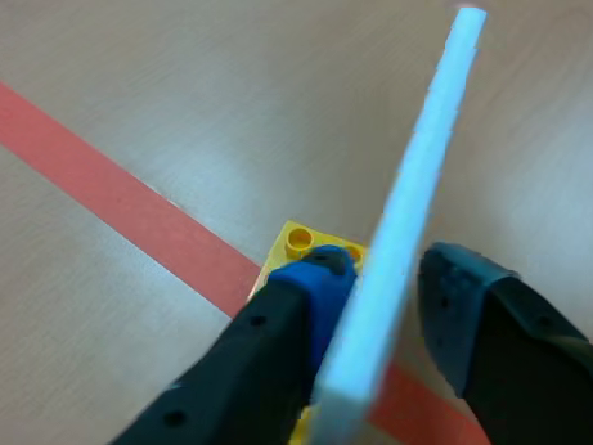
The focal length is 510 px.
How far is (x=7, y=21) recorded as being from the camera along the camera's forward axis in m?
0.218

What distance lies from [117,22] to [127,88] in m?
0.038

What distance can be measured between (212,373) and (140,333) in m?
0.075

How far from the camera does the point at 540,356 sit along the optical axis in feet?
0.296

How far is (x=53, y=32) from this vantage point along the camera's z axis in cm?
21.7

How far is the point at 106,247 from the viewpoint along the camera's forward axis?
170 millimetres

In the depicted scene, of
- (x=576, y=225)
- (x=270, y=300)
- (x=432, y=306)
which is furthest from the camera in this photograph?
(x=576, y=225)

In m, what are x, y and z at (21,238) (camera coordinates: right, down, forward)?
(-0.088, 0.005, 0.170)

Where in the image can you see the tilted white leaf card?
(426, 143)

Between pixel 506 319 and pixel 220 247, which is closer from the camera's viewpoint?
pixel 506 319

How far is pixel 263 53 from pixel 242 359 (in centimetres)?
15.9

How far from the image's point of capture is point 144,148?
19.0cm

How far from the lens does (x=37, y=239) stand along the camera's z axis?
17.0cm

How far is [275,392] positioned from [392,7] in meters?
0.200

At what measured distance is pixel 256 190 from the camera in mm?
184

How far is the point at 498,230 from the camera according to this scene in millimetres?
181

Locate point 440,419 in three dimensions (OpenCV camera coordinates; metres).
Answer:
(0.043, 0.060, 0.146)

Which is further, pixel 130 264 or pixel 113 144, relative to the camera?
pixel 113 144
